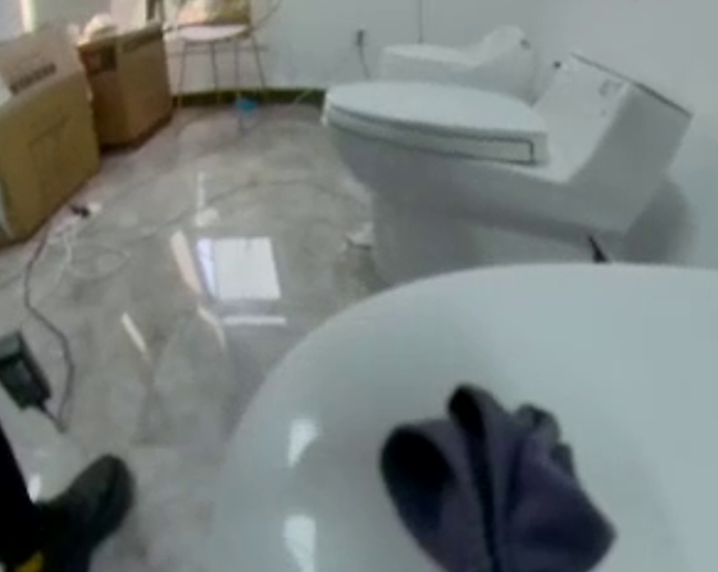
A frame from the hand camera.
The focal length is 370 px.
est. distance the lid at [694, 405] to the cloth at [499, 491]: 19.0 centimeters
est. distance the point at [243, 548] to the point at [573, 319]: 23.4 centimeters
est. distance the point at [603, 366] to the point at [637, 272]: 13.5 centimeters
